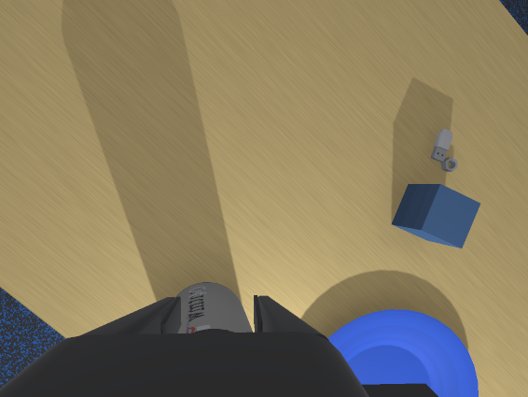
Which is the shorter reach from the fingertips, the plate at (412, 359) or the cube at (436, 214)? Reply in plain English.
Checking the plate at (412, 359) against the cube at (436, 214), the one nearer my gripper is the cube.
Which is the shorter reach from the fingertips, point (479, 199) or point (407, 155)? Reply in plain English.
Checking point (479, 199) against point (407, 155), the one nearer my gripper is point (407, 155).
Which is the shorter reach from the fingertips, point (8, 161) or the plug at (441, 145)? Reply in plain English.
Checking point (8, 161) against the plug at (441, 145), the one nearer my gripper is point (8, 161).
how much further does the gripper need to advance to be level with the nut at (451, 163)
[centimeters] Reply in plain English.
Moving straight along its axis, the tool tip reaches the level of the nut at (451, 163) after 19.0cm.
How far to the left or right of where the gripper is pointing is the nut at (451, 163)? [centimeters] Reply in plain English.
The TCP must translate sideways to align with the nut at (451, 163), by 22.8cm to the right.
Where does the nut at (451, 163) lie vertically with respect to the gripper's line of approach, according to the wrist camera? [centimeters] Reply in plain English.
In the eye-in-hand camera, the up/down gap between the gripper's aim and the nut at (451, 163) is 8.4cm up.
